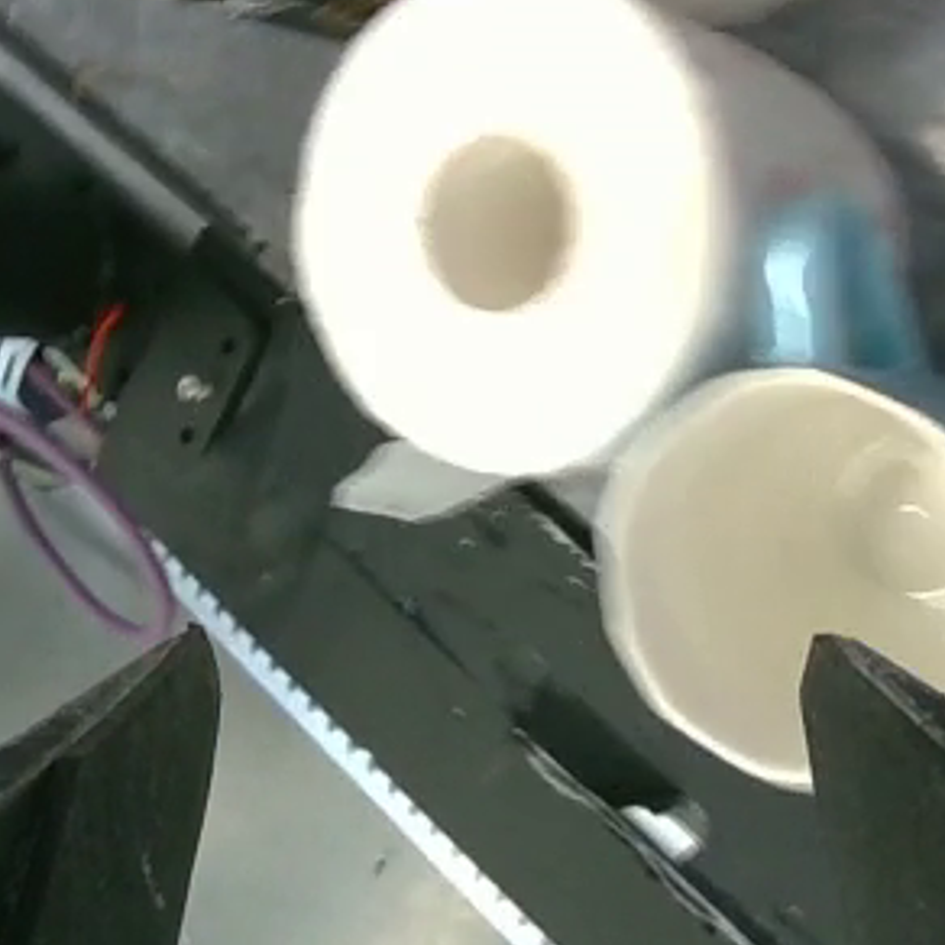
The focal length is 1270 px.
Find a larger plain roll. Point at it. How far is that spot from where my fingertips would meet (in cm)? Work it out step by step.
Where the fingertips would meet: pixel (507, 666), depth ≈ 14.9 cm
Larger plain roll: pixel (548, 163), depth ≈ 26.7 cm
Forward = object depth − fingertip depth = 26.7 − 14.9 = 11.8 cm
Right of the fingertips ≈ 0.7 cm
Down from the fingertips ≈ -8.9 cm
Distance = √(forward² + right² + down²) = √(11.8² + 0.7² + (-8.9)²) = 14.8 cm
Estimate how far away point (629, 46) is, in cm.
25.0
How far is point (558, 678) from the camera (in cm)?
40.5
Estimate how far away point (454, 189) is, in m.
0.282
